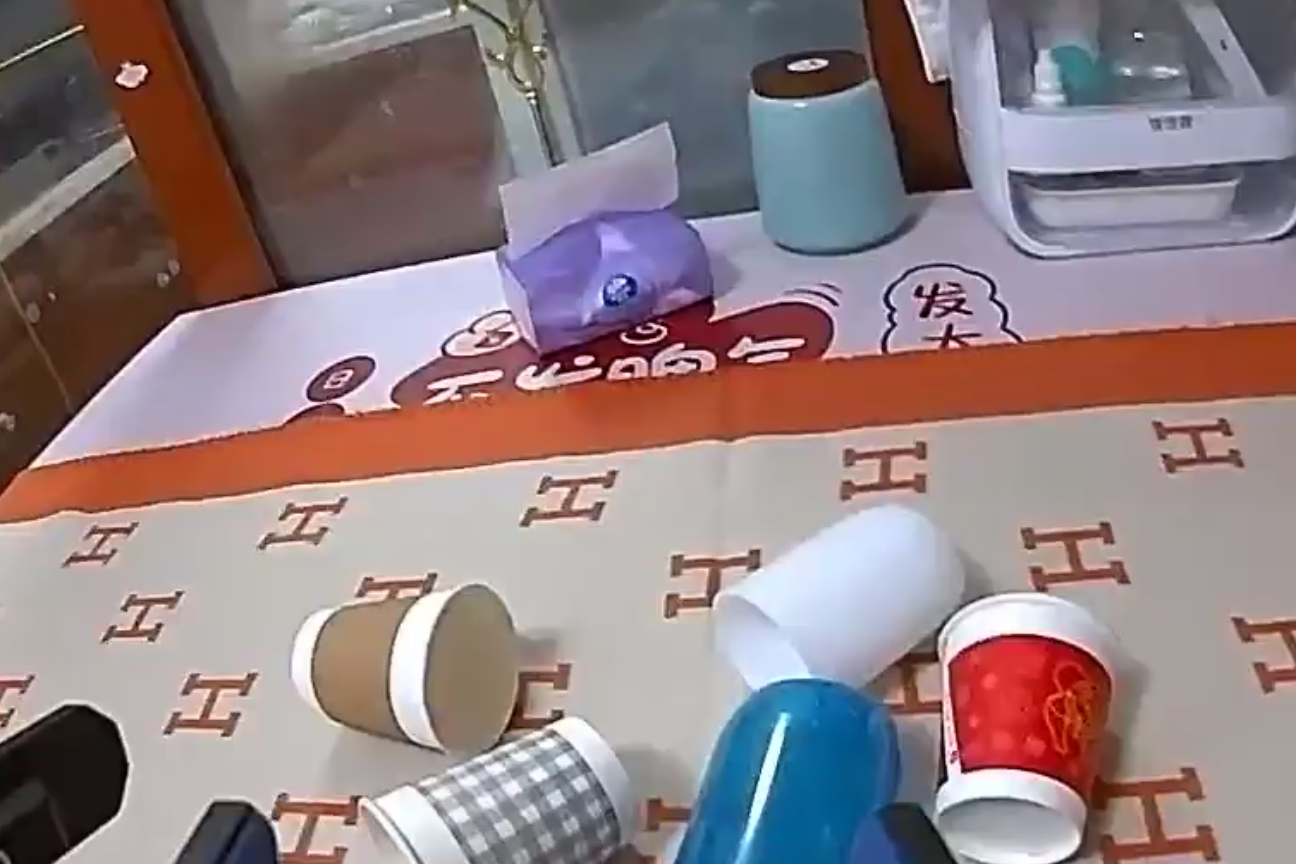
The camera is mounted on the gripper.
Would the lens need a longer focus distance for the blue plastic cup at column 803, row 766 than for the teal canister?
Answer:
no
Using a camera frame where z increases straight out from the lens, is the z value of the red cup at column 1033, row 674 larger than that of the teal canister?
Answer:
no
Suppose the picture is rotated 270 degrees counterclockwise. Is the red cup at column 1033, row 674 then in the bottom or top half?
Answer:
bottom
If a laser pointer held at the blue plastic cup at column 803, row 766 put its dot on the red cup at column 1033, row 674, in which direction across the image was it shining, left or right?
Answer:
right
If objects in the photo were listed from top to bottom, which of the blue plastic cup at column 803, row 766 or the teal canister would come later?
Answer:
the blue plastic cup
